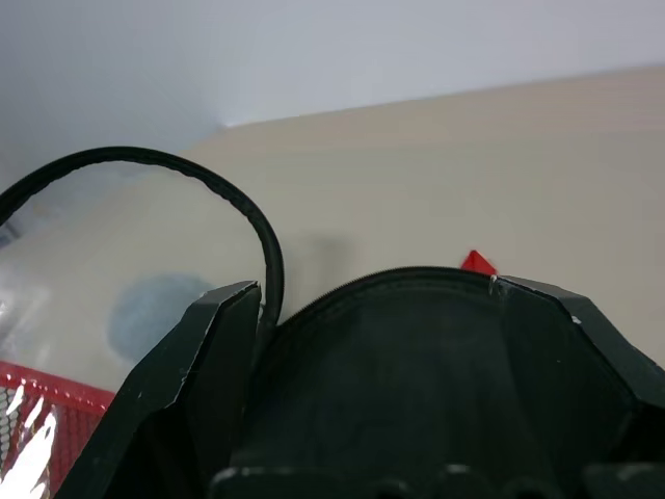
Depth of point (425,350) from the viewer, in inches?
7.2
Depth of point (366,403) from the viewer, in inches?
6.8
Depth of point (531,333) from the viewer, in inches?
3.3
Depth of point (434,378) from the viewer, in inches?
6.7
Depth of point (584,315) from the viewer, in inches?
2.8
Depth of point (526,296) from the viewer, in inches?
3.3
